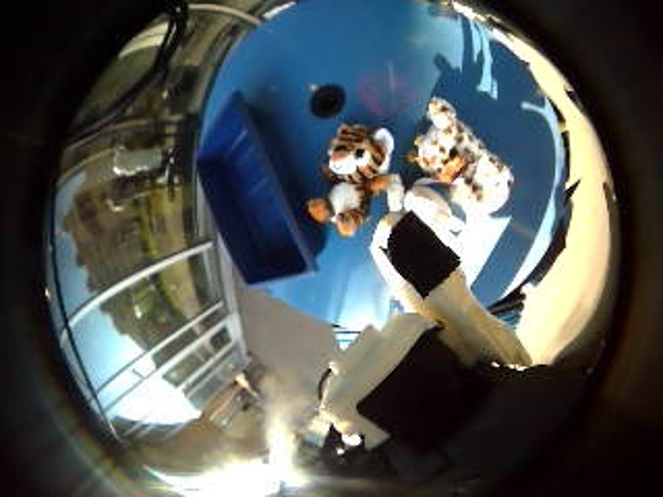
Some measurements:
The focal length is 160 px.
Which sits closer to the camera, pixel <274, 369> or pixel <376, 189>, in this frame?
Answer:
Pixel <376, 189>
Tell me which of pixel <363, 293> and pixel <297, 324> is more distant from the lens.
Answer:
Pixel <297, 324>
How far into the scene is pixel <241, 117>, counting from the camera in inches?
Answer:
Approx. 8.2 inches
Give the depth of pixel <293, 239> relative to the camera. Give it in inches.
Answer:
Approx. 14.4 inches
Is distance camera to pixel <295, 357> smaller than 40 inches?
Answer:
Nope
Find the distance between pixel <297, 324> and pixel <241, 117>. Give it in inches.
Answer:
Approx. 78.1 inches
